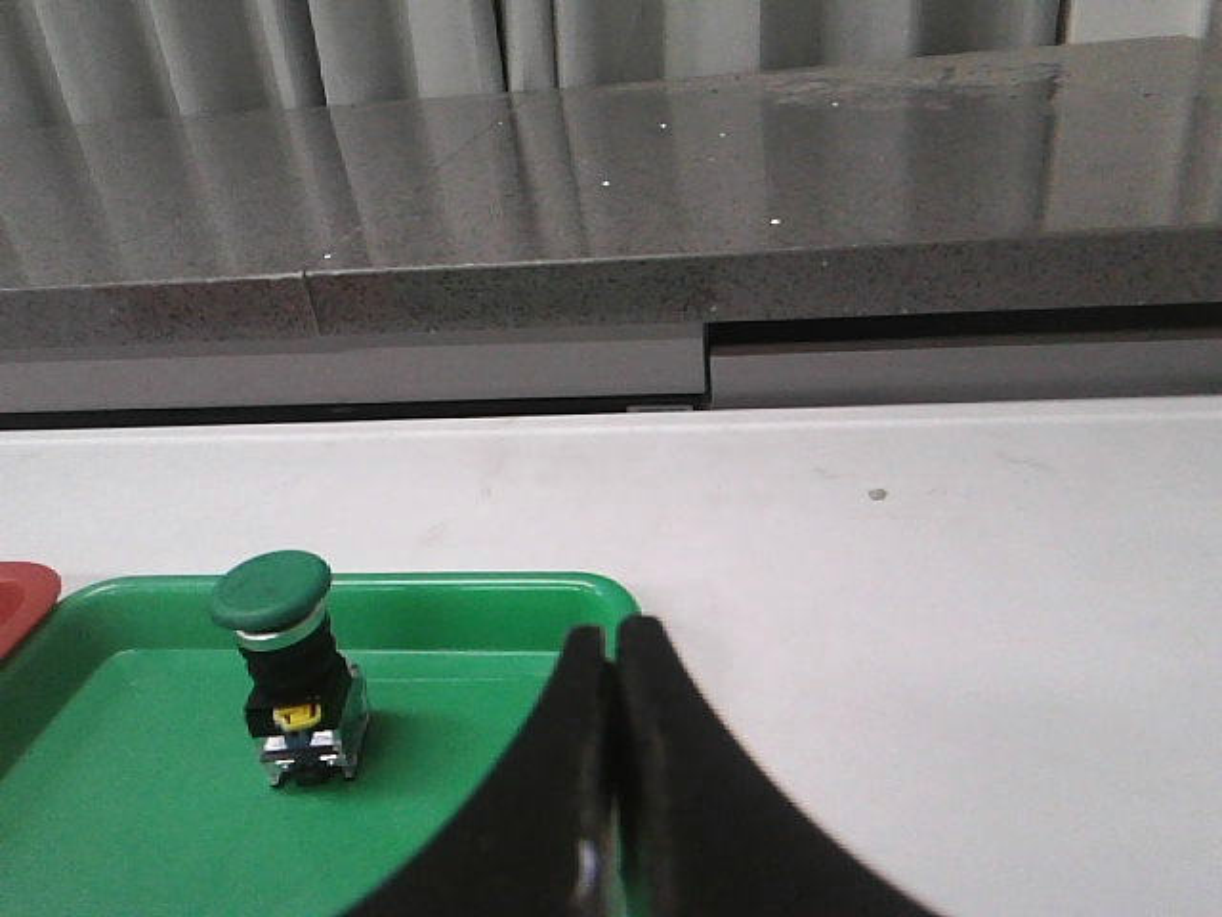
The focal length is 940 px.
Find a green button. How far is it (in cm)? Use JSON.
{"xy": [277, 587], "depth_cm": 30.3}
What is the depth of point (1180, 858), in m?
0.277
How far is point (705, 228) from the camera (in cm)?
53.5
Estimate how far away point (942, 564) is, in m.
0.407
